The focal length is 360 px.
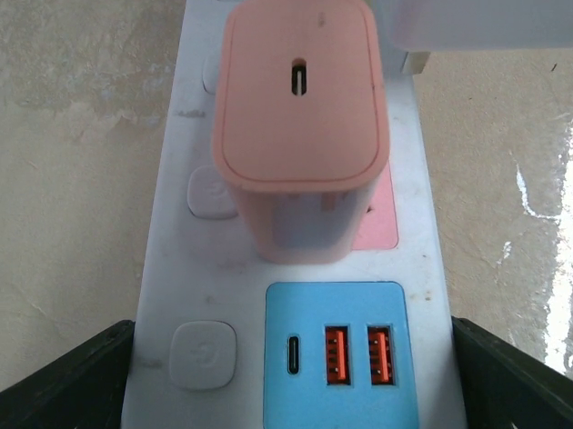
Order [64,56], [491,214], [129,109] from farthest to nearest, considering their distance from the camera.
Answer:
[64,56] > [129,109] > [491,214]

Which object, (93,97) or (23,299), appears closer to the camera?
(23,299)

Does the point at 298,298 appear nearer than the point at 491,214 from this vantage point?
Yes

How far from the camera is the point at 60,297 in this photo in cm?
18.4

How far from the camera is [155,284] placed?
89 mm

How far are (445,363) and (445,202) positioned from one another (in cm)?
9.2

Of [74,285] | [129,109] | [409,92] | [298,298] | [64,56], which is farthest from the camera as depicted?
[64,56]

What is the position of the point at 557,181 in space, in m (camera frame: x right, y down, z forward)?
(0.115, -0.014, 0.148)

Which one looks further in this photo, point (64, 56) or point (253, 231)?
point (64, 56)

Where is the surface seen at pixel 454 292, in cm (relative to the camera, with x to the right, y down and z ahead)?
(7.0, 3.2, 14.6)

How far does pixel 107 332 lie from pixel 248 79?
0.219ft

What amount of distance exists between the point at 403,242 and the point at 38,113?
9.23 inches

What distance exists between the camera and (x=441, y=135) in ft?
0.535

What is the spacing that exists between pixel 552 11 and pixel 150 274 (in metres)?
0.110

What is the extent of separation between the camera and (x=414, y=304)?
0.279 ft

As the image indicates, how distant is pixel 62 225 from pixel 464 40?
0.672 ft

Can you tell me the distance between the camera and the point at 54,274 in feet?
0.616

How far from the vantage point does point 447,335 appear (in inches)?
3.23

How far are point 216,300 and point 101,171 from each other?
148 millimetres

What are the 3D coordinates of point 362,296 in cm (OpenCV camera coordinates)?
(1.8, 2.0, 8.6)

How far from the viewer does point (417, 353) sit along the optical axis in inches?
3.19

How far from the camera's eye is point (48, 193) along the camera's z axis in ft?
0.662

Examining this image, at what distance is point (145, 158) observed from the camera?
0.637 feet
